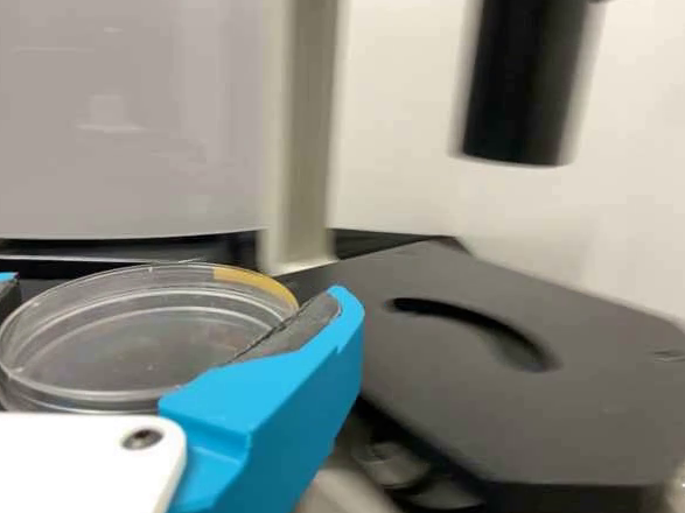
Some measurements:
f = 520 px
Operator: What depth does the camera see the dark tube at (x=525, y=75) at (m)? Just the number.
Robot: 0.195
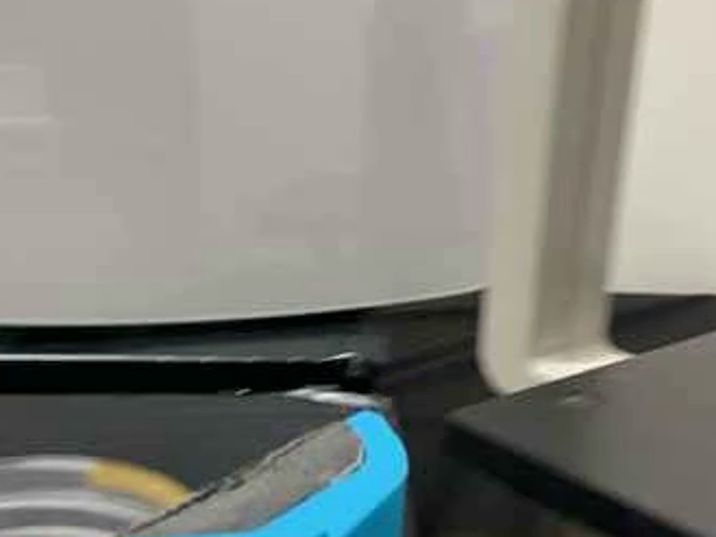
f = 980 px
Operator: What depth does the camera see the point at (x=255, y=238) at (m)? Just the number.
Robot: 0.415
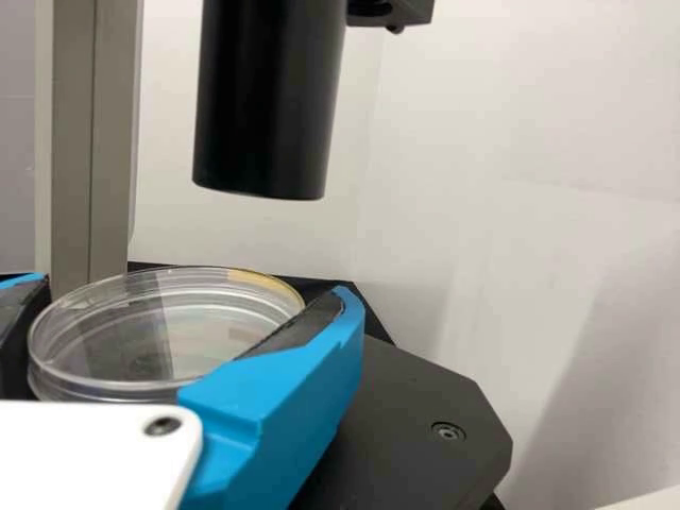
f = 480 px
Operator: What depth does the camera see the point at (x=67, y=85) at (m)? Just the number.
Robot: 0.232
